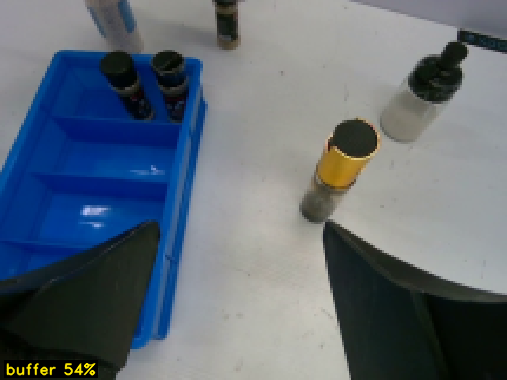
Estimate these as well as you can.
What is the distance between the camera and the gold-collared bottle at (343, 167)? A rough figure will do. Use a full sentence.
From the lens, the gold-collared bottle at (343, 167) is about 0.27 m away.

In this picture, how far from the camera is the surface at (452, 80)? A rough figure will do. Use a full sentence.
Looking through the camera, the surface at (452, 80) is about 0.37 m away.

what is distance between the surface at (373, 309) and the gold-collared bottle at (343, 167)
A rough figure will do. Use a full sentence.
From the surface at (373, 309) to the gold-collared bottle at (343, 167) it is 0.20 m.

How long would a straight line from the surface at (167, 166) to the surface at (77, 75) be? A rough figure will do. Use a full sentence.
Taking depth into account, the surface at (167, 166) and the surface at (77, 75) are 0.18 m apart.

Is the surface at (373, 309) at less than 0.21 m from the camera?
Yes.

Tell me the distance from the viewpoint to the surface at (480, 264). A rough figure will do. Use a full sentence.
From where the picture was taken, the surface at (480, 264) is about 0.39 m away.

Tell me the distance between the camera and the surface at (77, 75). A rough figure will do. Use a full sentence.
The estimated depth of the surface at (77, 75) from the camera is 0.44 m.

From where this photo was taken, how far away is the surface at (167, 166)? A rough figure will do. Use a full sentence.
The distance from the camera to the surface at (167, 166) is 0.43 m.

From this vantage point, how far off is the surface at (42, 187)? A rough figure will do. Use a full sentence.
From the lens, the surface at (42, 187) is about 0.39 m away.

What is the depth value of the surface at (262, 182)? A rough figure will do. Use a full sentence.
The depth of the surface at (262, 182) is 0.43 m.

